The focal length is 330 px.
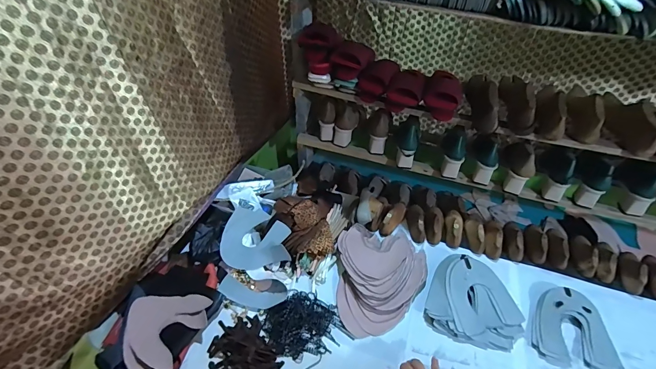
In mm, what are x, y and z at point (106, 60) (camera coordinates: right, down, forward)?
(-385, -215, 576)

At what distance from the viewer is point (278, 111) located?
4.490 ft

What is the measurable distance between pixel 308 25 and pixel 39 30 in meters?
0.633

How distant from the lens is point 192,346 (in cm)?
71.7

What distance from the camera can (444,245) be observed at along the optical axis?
0.949 metres

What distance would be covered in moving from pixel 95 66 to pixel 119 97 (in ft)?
0.219

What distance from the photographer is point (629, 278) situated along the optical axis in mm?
838

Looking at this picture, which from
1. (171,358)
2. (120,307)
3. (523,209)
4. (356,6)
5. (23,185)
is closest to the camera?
(23,185)

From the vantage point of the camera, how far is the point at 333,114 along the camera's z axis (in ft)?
3.500

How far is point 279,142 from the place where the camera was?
1.493 metres

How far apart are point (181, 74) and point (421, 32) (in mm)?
779

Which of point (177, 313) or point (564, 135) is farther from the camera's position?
point (564, 135)

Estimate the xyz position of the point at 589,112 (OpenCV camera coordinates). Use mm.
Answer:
(621, -172, 788)

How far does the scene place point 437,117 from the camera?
0.875m

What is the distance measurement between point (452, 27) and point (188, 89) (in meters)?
0.829

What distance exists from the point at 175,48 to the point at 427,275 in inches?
31.20

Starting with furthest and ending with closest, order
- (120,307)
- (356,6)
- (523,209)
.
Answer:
1. (523,209)
2. (356,6)
3. (120,307)

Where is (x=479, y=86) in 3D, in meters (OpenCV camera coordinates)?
(0.406, -0.261, 0.888)

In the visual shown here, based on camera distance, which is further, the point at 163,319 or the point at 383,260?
the point at 383,260

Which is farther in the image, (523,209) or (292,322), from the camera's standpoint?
(523,209)

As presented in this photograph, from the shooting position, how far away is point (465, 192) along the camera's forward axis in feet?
4.227

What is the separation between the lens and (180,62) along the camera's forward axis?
2.439 feet

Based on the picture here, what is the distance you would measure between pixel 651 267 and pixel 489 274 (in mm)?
429
